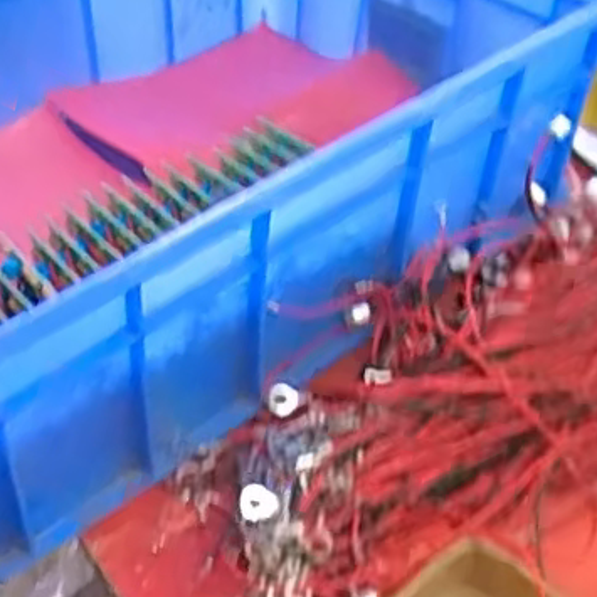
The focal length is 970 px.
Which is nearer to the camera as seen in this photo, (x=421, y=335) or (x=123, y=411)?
(x=123, y=411)

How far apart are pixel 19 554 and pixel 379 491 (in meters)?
0.226

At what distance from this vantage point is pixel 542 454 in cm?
65.1

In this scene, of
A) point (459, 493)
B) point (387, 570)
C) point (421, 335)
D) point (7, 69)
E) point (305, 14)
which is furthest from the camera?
point (305, 14)

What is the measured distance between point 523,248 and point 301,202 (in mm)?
270

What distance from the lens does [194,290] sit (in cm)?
56.0

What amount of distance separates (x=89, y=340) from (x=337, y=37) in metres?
0.633

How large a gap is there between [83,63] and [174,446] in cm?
44.1

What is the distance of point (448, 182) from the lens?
70.3 cm

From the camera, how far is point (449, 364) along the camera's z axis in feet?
2.153

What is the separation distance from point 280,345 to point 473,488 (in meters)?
0.156

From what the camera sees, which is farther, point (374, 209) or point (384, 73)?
point (384, 73)

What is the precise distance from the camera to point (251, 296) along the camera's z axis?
61.6 centimetres

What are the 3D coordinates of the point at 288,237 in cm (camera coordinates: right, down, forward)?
(-0.7, -3.8, 60.4)

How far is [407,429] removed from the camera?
0.626 metres

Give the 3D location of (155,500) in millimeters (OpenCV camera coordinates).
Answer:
(-94, 132, 629)

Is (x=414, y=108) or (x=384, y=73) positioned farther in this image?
(x=384, y=73)

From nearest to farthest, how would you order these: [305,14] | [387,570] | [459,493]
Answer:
[387,570] → [459,493] → [305,14]

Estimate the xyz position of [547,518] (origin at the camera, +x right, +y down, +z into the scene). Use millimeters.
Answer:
(164, 147, 670)

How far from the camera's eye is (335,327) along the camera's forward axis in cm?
70.5

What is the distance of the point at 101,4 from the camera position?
0.910 meters

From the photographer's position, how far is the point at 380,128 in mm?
603

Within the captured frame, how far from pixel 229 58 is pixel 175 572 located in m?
0.565
